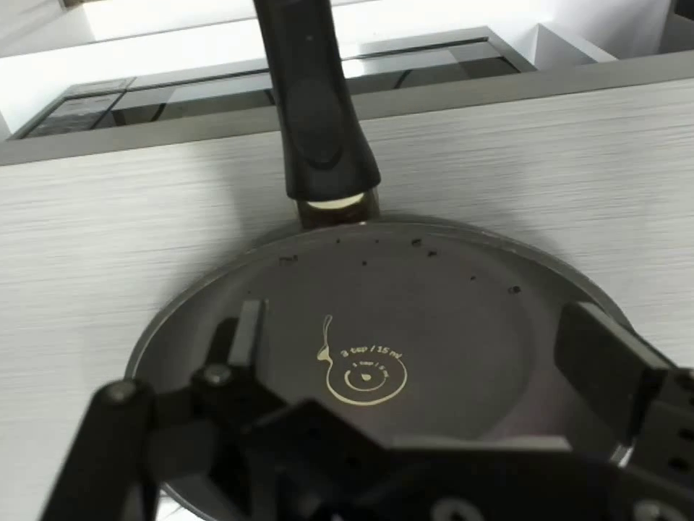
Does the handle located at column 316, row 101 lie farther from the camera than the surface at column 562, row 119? nope
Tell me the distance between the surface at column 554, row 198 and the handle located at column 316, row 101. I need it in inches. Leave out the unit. 6.7
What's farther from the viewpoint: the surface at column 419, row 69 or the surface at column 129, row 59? surface at column 129, row 59
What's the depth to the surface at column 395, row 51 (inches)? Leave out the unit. 23.9
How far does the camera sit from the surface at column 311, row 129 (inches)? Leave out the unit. 7.7
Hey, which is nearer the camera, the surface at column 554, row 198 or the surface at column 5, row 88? surface at column 554, row 198
